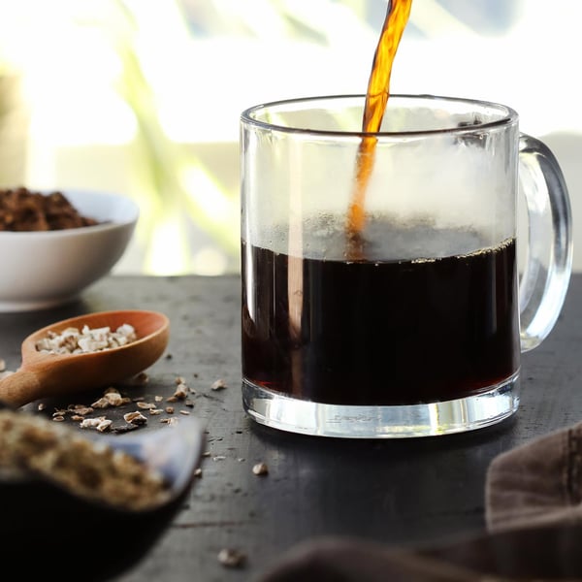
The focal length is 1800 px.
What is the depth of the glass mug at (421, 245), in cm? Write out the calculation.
Edge pixels: (406, 94), (406, 438)
Physical span ~ 9.4 cm
Apparent span = 438 - 94 = 344 px
Distance from the camera = focal length * physical span / apparent span = 1800 * 9.4 / 344 = 49.2 cm
